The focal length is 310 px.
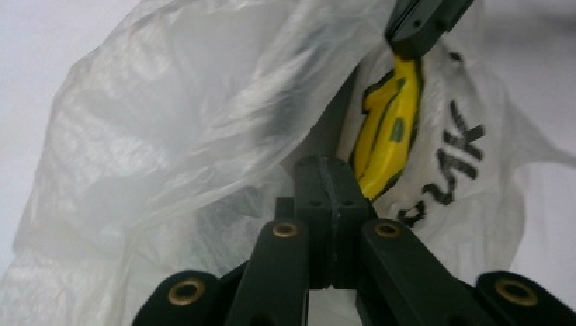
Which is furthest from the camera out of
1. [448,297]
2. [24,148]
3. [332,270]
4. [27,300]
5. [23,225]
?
[24,148]

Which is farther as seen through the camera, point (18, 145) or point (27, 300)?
point (18, 145)

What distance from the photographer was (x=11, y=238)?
17.5 cm

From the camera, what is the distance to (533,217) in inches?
6.85

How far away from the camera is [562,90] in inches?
8.57

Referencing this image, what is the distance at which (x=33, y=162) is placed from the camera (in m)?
0.20

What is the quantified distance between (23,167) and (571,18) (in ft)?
1.41

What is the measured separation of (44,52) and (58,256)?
179 mm

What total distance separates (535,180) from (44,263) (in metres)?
0.29

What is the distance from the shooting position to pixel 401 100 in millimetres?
143

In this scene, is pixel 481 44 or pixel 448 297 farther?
pixel 481 44

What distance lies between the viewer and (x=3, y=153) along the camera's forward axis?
20.2 centimetres

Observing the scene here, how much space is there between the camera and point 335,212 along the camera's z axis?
0.08m

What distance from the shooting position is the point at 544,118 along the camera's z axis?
0.676 ft

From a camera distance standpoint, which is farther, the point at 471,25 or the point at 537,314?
the point at 471,25

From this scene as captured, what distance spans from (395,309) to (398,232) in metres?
0.02

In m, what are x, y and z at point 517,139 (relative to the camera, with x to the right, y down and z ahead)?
(0.151, -0.015, 0.197)

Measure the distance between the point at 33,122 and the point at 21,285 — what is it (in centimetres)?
11.3

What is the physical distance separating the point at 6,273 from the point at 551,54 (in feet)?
1.29

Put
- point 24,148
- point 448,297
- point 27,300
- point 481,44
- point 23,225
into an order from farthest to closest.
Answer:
point 481,44 > point 24,148 > point 23,225 > point 27,300 > point 448,297

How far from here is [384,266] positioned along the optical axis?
6.0 centimetres

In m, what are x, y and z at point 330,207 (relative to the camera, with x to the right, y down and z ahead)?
(0.011, 0.012, 0.082)

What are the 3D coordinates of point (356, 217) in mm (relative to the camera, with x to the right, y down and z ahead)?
(18, 14, 79)
